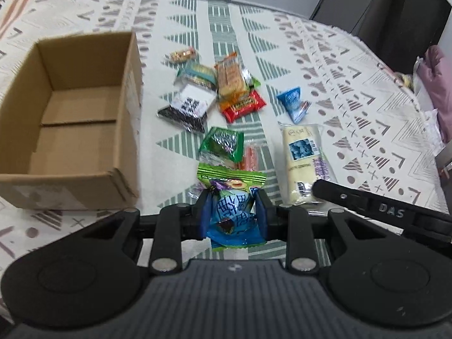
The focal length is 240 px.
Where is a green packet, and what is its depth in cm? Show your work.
Pixel: (222, 142)
Opposite edges: (205, 136), (243, 149)
Size in pixels = √((243 - 205)² + (149 - 136)²) = 40 px
True size ≈ 5.2 cm
Depth = focal length · true size / size in pixels = 240 · 5.2 / 40 = 31.2 cm
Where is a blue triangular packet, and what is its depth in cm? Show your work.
Pixel: (293, 102)
Opposite edges: (286, 90), (304, 116)
Size in pixels = √((304 - 286)² + (116 - 90)²) = 32 px
True size ≈ 5.4 cm
Depth = focal length · true size / size in pixels = 240 · 5.4 / 32 = 40.5 cm
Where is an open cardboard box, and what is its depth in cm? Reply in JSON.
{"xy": [77, 123], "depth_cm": 27.5}
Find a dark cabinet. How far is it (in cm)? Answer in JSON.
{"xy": [403, 18], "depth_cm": 55.8}
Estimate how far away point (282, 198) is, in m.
0.30
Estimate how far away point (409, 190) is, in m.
0.37
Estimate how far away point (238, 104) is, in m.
0.36
